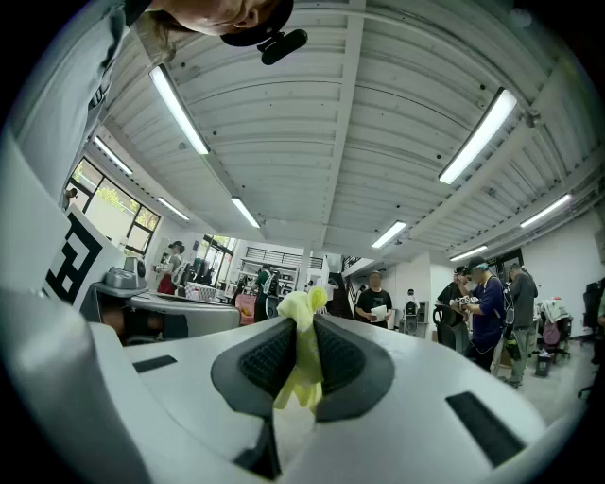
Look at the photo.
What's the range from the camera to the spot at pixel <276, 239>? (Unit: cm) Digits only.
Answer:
501.3
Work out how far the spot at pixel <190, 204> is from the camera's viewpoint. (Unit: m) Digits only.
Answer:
3.517
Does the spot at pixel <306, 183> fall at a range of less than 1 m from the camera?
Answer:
No.
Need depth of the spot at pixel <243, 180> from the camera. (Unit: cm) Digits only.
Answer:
250.8
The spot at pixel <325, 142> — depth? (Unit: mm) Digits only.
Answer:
1612
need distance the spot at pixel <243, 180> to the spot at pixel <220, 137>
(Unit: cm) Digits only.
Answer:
94.2
